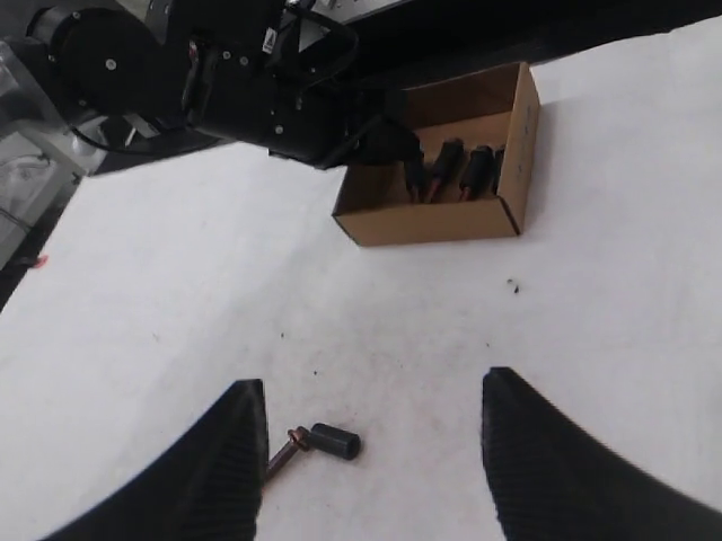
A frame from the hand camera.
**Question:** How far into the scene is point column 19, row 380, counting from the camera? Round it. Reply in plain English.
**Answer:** Its depth is about 63 cm.

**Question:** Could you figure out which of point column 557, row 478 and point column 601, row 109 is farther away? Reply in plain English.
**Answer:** The farther one is point column 601, row 109.

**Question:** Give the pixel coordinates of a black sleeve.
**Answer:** column 334, row 441

